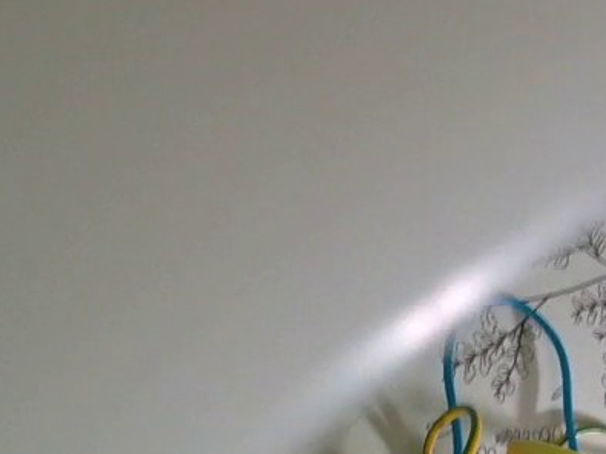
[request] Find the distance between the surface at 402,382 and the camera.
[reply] roughly 11.8 centimeters
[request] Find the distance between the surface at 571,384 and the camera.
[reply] roughly 12.5 centimeters
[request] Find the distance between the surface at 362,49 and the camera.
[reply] roughly 12.5 centimeters
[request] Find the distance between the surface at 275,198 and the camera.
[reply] roughly 11.7 centimeters
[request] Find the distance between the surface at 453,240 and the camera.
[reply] roughly 12.4 centimeters
